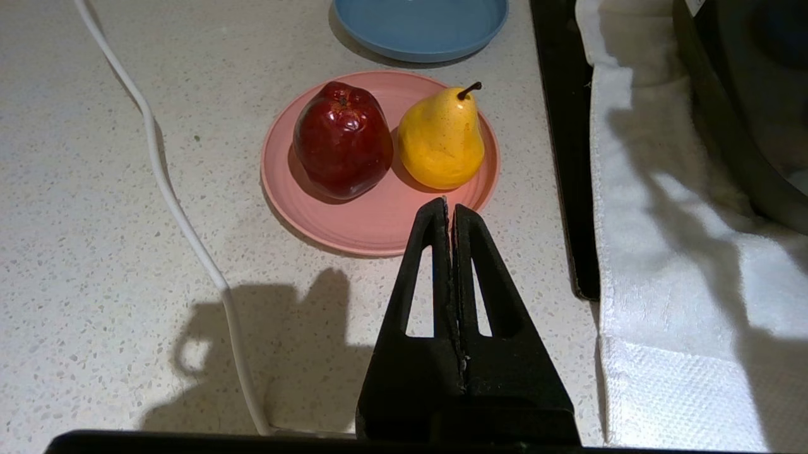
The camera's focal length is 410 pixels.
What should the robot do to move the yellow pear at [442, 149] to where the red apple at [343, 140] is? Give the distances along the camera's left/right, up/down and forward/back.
69 mm left / 1 mm up / 24 mm back
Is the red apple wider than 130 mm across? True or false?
false
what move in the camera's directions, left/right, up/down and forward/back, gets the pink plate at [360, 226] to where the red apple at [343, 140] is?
7 mm left / 57 mm up / 48 mm back
